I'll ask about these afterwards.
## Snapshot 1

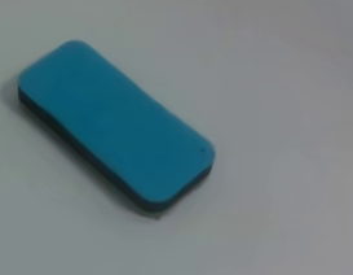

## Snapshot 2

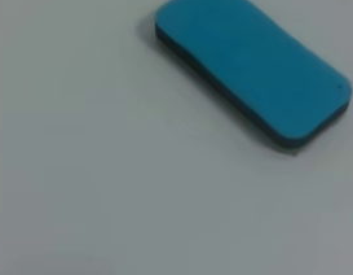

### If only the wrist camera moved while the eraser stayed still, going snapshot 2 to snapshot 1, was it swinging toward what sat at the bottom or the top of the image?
the top

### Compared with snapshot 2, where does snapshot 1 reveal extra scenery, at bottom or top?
top

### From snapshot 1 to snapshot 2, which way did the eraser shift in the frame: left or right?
right

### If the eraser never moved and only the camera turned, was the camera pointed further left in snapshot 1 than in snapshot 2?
no

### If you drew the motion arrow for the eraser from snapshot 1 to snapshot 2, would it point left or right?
right

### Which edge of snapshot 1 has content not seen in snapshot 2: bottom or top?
top

